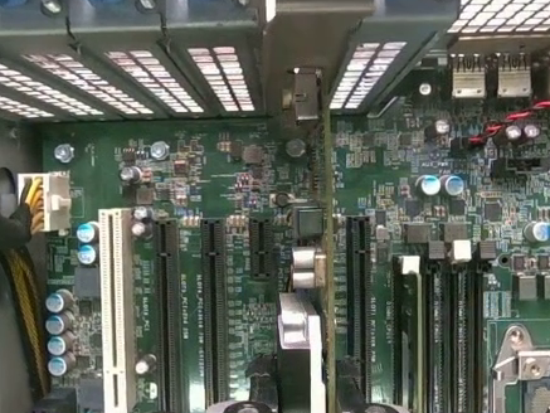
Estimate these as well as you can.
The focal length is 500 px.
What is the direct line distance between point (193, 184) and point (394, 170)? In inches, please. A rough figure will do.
My estimate is 3 inches.
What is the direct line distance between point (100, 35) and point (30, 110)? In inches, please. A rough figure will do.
My estimate is 4 inches.
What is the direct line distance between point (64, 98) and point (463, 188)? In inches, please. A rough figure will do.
My estimate is 6 inches.
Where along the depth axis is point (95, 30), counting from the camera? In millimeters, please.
It's 106 millimeters away.
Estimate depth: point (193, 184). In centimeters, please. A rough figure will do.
About 21 centimeters.
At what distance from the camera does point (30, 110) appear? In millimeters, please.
It's roughly 189 millimeters from the lens.
